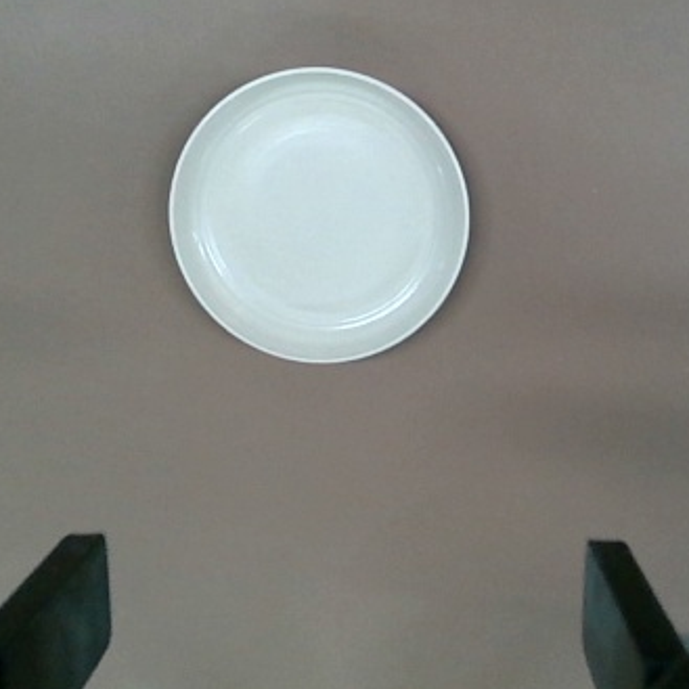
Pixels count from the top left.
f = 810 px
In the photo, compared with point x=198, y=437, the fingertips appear lower.
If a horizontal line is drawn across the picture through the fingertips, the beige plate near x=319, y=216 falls above it.
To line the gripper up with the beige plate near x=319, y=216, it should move 1.8 inches to the left and 1.8 inches up.
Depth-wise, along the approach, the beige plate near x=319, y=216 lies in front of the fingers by 15.8 inches.
